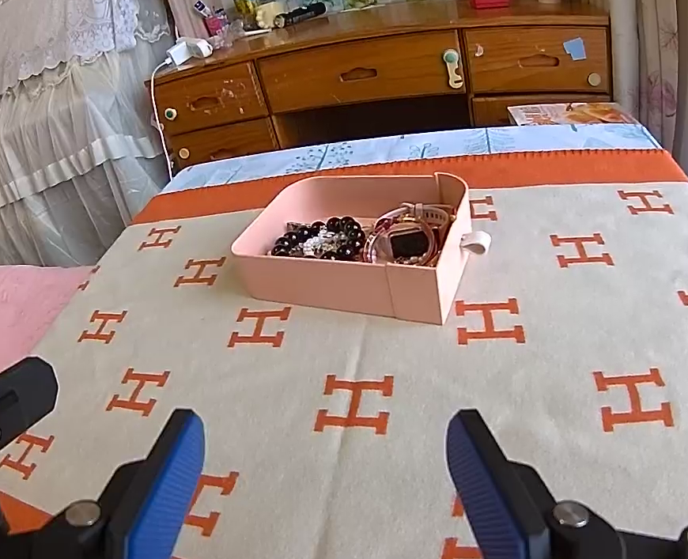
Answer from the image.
Depth estimate for the spot at (176,372), please. Tell me briefly.
35.6 centimeters or so.

Give me the range from the camera to the spot at (655,545). Tell me briefly.
About 6.6 centimeters from the camera.

How far away from the viewer does the spot at (399,68) sit? Tell me briefly.
Roughly 103.2 centimeters from the viewpoint.

